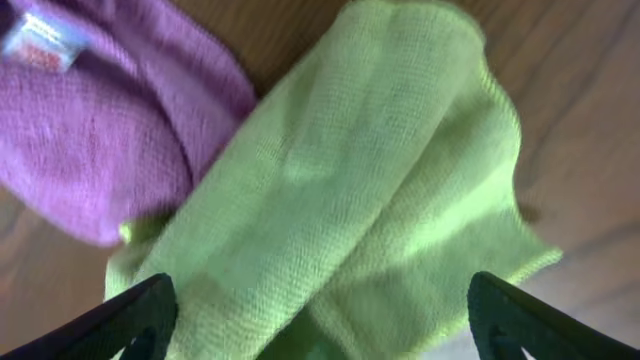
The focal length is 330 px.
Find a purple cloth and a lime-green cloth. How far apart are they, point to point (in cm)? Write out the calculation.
Purple cloth: at (90, 119), depth ≈ 13.8 cm
Lime-green cloth: at (349, 180), depth ≈ 11.2 cm
Offset across the image ≈ 11.2 cm
Depth offset = 13.8 − 11.2 = 2.6 cm
Distance = √(offset across the image² + depth offset²) = √(11.2² + 2.6²) = 11.5 cm
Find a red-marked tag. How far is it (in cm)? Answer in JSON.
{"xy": [42, 40], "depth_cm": 13.2}
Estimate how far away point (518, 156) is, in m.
0.13
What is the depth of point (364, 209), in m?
0.11
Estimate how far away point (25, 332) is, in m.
0.26
